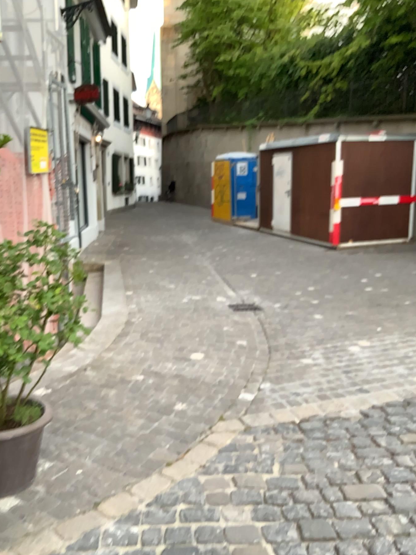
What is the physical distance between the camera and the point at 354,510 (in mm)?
2370

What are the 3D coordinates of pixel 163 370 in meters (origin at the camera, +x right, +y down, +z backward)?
(-0.36, 0.76, -4.09)

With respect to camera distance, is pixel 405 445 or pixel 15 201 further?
pixel 15 201

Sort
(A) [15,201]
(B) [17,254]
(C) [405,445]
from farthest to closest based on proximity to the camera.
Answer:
(A) [15,201] → (C) [405,445] → (B) [17,254]

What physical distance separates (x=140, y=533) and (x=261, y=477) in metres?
0.75

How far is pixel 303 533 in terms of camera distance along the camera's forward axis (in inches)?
87.2

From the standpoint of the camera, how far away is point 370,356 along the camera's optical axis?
14.7 ft

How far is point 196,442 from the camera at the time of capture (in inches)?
119

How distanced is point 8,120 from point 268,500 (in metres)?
3.51

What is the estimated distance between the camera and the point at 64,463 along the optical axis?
107 inches

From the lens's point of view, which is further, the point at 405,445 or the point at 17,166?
the point at 17,166

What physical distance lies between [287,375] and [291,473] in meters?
1.41

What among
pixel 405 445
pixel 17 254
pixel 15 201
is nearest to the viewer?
pixel 17 254

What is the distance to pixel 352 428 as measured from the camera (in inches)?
125

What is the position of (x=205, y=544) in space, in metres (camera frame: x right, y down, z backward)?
(-0.01, 1.14, -2.12)

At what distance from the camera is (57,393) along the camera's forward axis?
3.63 m

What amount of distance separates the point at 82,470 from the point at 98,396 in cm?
96

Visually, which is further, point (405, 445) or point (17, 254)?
point (405, 445)

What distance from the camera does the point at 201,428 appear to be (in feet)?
10.4

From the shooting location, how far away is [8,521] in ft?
7.32

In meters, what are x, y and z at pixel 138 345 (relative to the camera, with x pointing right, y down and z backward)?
(-0.65, 0.63, -4.68)

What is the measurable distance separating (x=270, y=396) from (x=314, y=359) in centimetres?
91

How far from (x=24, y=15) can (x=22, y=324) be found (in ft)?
11.6
